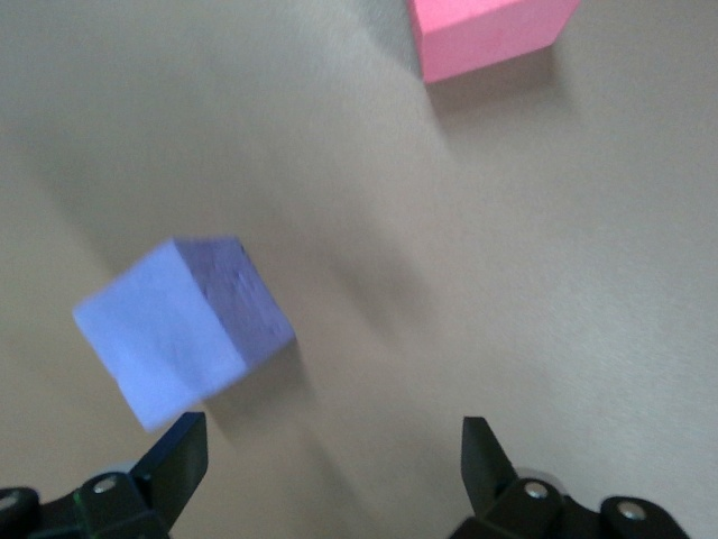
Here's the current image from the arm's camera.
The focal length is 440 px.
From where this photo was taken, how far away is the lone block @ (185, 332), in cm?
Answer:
It's about 17.8 cm away.
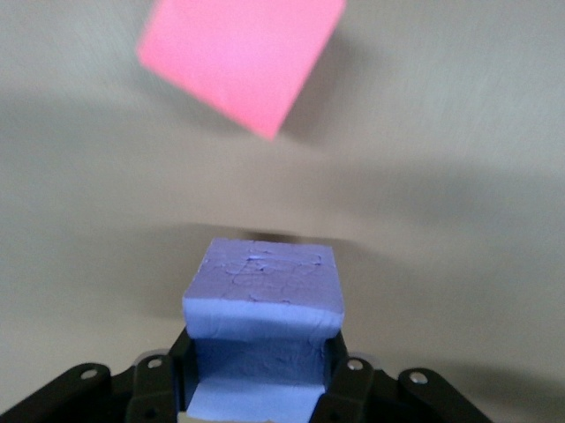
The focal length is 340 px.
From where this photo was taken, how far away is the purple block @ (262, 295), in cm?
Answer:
It's about 13.0 cm away.
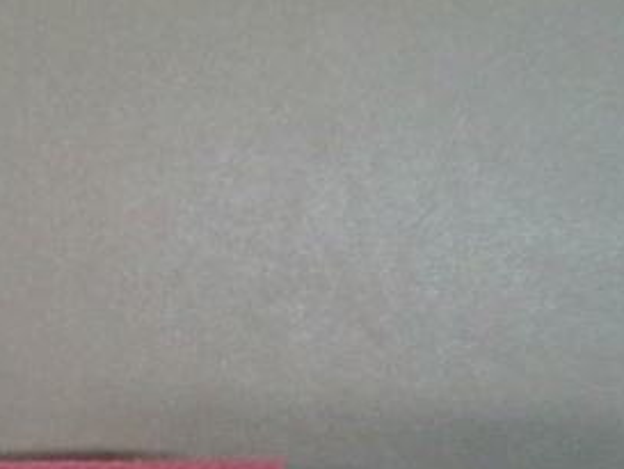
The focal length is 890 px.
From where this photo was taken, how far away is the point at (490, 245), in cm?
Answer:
It's about 21.6 cm away.
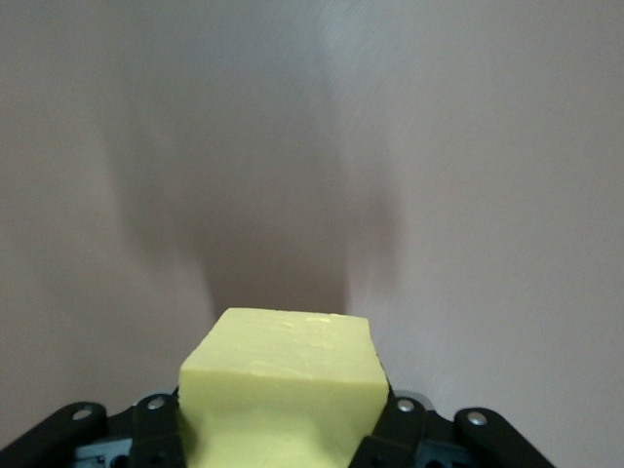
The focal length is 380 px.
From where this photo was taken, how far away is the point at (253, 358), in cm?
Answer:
It's about 11.4 cm away.
